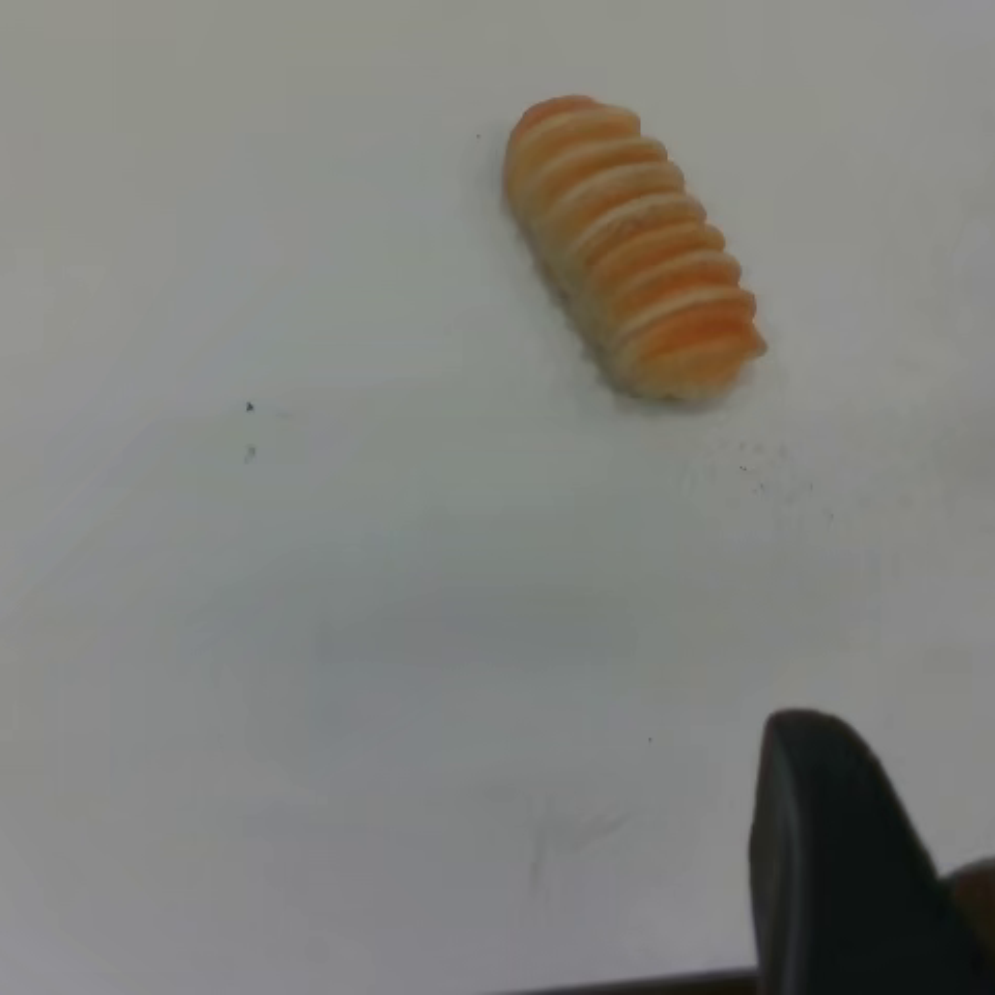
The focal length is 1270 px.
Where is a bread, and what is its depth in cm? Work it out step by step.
Pixel: (610, 218)
Opposite edges: (560, 287), (701, 207)
Size in pixels = sqrt((701 - 560)**2 + (287 - 207)**2) = 162 px
Actual size ~ 5.9 cm
Depth = focal length * actual size / size in pixels = 1270 * 5.9 / 162 = 46.3 cm
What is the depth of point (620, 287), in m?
0.459
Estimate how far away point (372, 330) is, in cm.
52.0
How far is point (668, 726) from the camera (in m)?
0.438
